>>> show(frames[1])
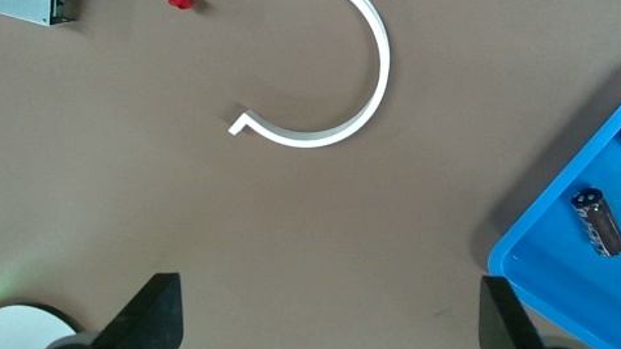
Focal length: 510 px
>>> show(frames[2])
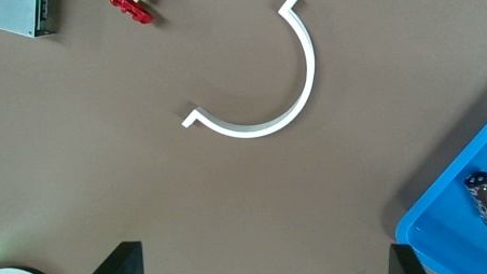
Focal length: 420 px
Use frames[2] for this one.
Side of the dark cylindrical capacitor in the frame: right.
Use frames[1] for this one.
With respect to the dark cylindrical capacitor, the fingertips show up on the left side of the frame.
